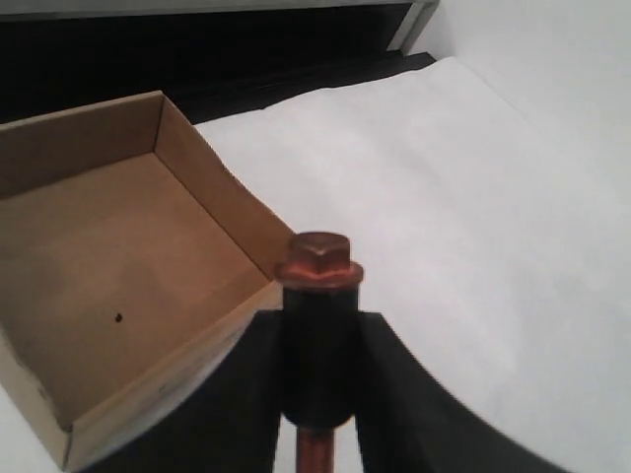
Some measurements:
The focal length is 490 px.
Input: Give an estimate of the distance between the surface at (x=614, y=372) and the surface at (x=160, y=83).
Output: 44.1 centimeters
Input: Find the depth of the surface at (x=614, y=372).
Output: 40.0 centimeters
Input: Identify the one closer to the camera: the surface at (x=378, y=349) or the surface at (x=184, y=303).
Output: the surface at (x=378, y=349)
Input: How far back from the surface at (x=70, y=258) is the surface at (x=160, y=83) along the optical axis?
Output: 14.1 centimeters
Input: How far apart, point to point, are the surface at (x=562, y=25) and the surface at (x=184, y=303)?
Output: 54.0 centimeters
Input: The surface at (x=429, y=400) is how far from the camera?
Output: 7.9 centimeters
